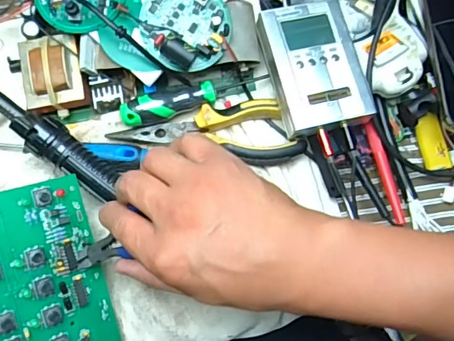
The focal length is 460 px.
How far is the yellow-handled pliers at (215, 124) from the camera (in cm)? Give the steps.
Opposite edges: (114, 139), (303, 139)
True size parallel to the image plane: about 15.2 cm
Apparent size = 303 - 114 = 189 px
Distance = focal length * true size / apparent size = 460 * 15.2 / 189 = 37.0 cm
